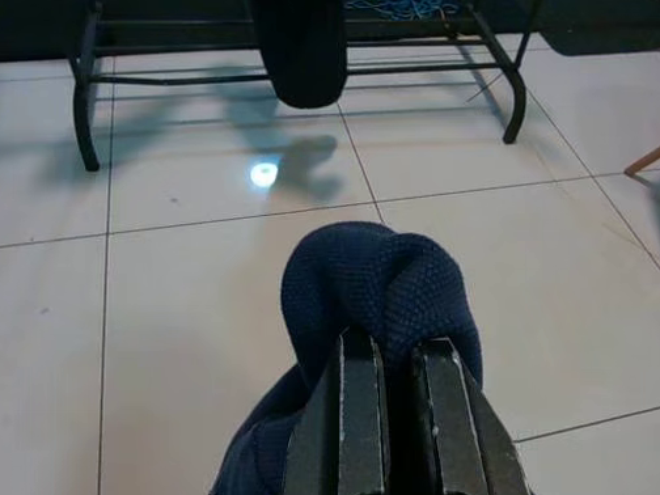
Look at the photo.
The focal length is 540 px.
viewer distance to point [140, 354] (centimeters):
90.1
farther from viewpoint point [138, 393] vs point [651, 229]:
point [651, 229]
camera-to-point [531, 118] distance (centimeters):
136.6
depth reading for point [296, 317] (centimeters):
11.4
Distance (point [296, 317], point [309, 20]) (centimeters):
89.1
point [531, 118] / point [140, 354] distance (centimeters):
109.3
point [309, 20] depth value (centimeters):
90.9
